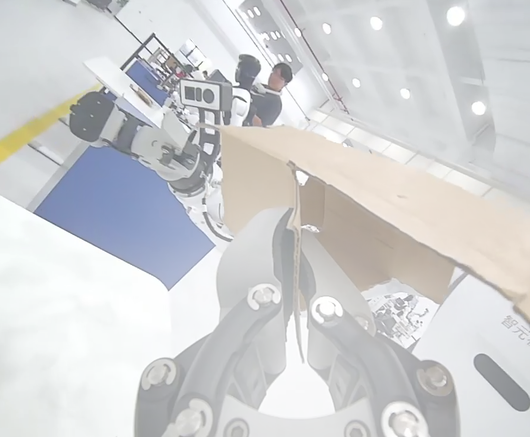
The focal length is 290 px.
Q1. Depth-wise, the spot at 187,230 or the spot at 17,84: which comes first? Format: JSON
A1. {"result": "spot at 187,230"}

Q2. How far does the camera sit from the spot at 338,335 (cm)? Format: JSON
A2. {"result_cm": 7.6}

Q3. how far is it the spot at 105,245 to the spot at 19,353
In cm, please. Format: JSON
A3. {"result_cm": 88.5}

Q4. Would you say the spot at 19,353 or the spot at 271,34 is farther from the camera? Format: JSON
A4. {"result": "spot at 271,34"}

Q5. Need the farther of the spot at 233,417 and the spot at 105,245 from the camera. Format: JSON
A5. {"result": "spot at 105,245"}

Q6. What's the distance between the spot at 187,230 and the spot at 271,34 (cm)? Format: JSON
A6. {"result_cm": 751.2}

